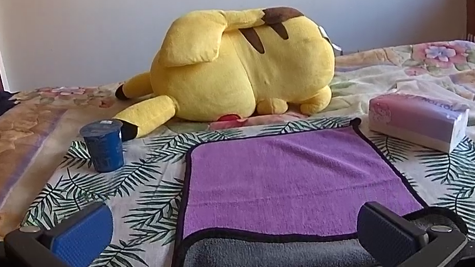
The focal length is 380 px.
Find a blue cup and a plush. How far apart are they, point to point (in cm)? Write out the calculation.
Blue cup: pixel (101, 135), depth ≈ 53.7 cm
Plush: pixel (218, 64), depth ≈ 73.4 cm
Offset across the image ≈ 20.8 cm
Depth offset = 73.4 - 53.7 = 19.7 cm
Distance = √(offset across the image² + depth offset²) = √(20.8² + 19.7²) = 28.6 cm
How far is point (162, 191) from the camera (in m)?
0.501
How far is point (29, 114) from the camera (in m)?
0.792
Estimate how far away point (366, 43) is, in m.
1.804
